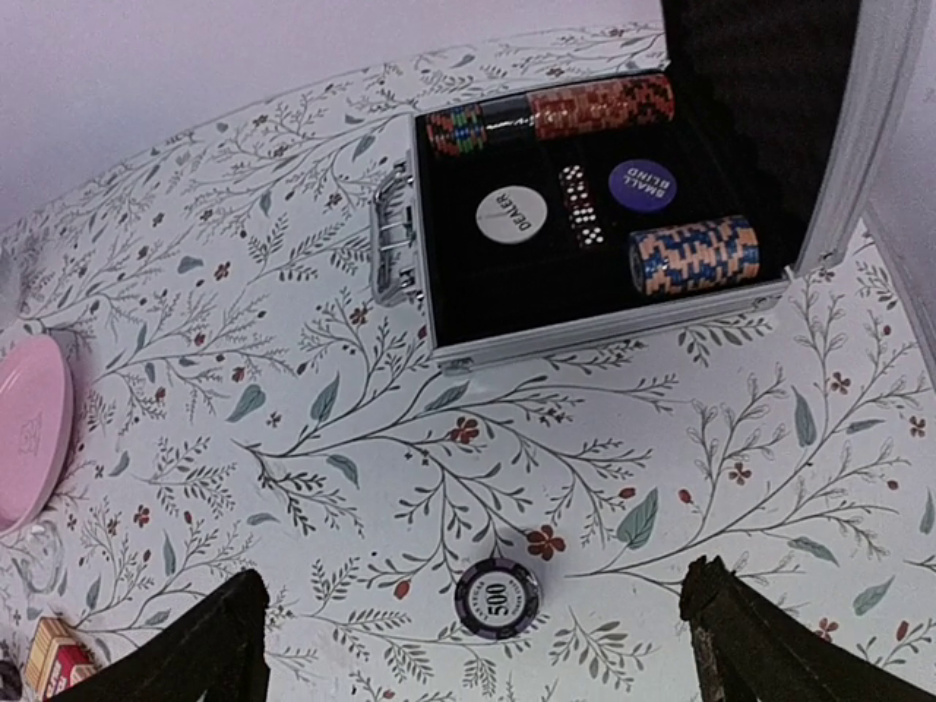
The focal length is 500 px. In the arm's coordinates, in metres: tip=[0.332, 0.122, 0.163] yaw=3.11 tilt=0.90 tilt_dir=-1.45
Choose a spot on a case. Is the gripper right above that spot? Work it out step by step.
Case: pixel (787, 87)
Spot straight below the gripper: (532, 585)
Error right in the image ≈ 0.137 m
Error up in the image ≈ 0.177 m
Image right, in the arm's axes = (cos(yaw), sin(yaw)) = (cos(3.11), sin(3.11)) = (-1.000, 0.032)
Image up, in the arm's axes = (-sin(yaw), cos(yaw)) = (-0.032, -1.000)
Move = error right × image right + error up × image up = 0.137 × (-1.000, 0.032) + 0.177 × (-0.032, -1.000) = (-0.143, -0.173) m
New position = tip + move = (0.332, 0.122) + (-0.143, -0.173) = (0.189, -0.051) m
Distance to move = √((-0.143)² + (-0.173)²) = 0.224 m
Lined up (within 0.02 m)? 0.224 ≥ 0.02, so no
